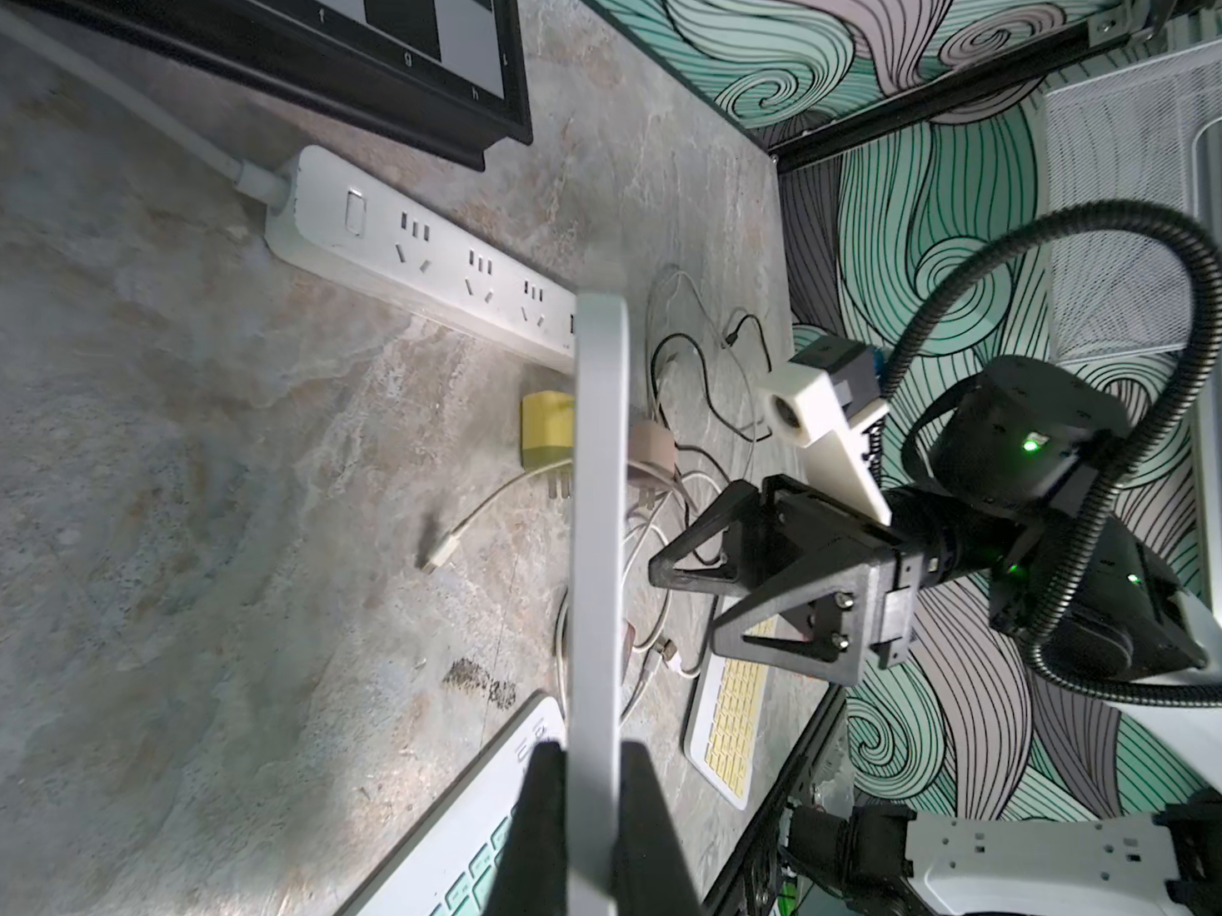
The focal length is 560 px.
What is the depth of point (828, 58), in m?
0.628
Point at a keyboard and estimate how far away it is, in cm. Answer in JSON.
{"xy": [423, 896], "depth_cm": 27.3}
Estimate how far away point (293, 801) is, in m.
0.235
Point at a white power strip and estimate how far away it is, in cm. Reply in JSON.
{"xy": [346, 230], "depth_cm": 24.4}
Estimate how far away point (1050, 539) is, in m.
0.291
